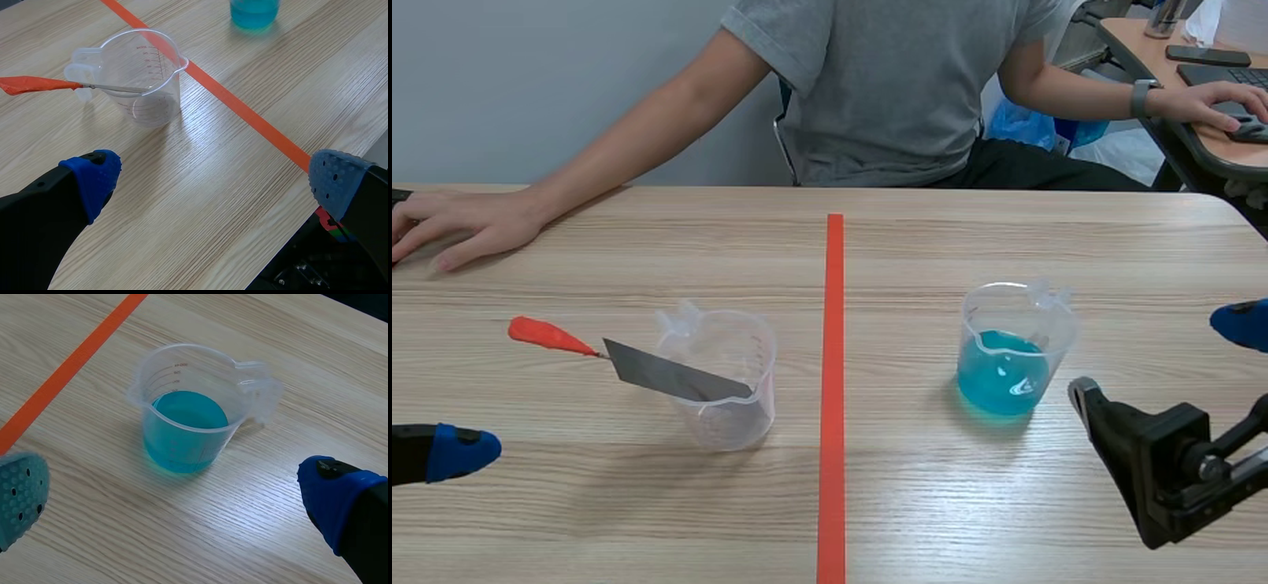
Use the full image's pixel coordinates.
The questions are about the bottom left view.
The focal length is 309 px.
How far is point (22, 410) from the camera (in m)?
0.300
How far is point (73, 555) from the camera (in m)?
0.253
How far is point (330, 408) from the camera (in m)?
0.365
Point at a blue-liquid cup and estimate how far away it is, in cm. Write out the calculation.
Pixel: (190, 410)
Endpoints: (144, 436), (241, 362)
Span in pixels = sqrt((241 - 144)^2 + (436 - 362)^2) = 122 px
Physical span: about 10.6 cm
Depth = focal length * physical span / span in pixels = 309 * 10.6 / 122 = 26.8 cm
